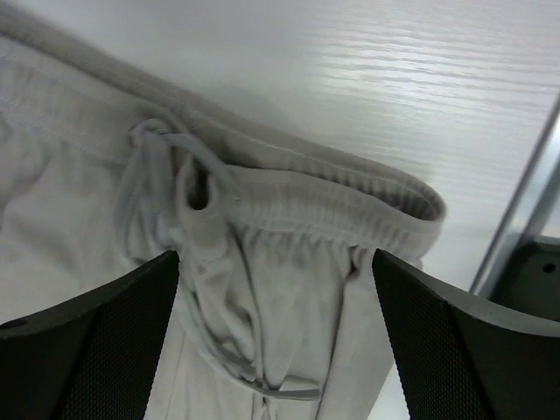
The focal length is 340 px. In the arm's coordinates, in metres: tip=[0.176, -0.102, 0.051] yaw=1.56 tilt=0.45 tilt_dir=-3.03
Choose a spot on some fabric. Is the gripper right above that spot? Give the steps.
Fabric: at (276, 336)
Spot straight below the gripper: (277, 226)
Gap right in the image ≈ -0.001 m
Gap up in the image ≈ -0.083 m
Image right, in the arm's axes = (cos(yaw), sin(yaw)) = (cos(1.56), sin(1.56)) = (0.011, 1.000)
Image up, in the arm's axes = (-sin(yaw), cos(yaw)) = (-1.000, 0.011)
Move = gap right × image right + gap up × image up = -0.001 × (0.011, 1.000) + (-0.083) × (-1.000, 0.011) = (0.083, -0.002) m
Target = tip + move = (0.176, -0.102) + (0.083, -0.002) = (0.259, -0.104) m
Length of the move = √(0.083² + (-0.002)²) = 0.083 m
Lined up (within 0.02 m)? 0.083 ≥ 0.02, so no
